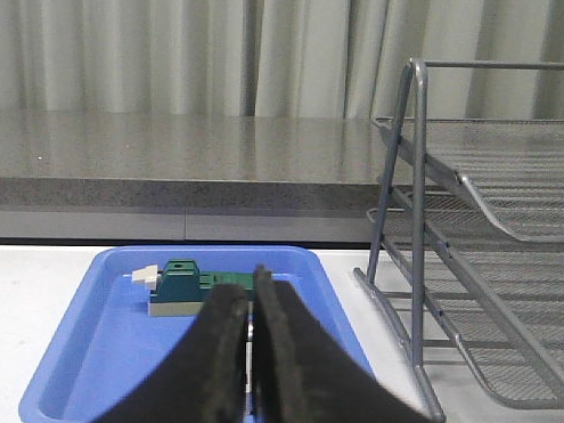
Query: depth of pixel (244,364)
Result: 106 millimetres.
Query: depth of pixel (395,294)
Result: 619 millimetres.
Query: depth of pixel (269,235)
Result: 773 millimetres.
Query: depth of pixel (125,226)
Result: 746 millimetres.
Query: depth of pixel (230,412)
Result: 81 millimetres.
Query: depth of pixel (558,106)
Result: 1353 millimetres.
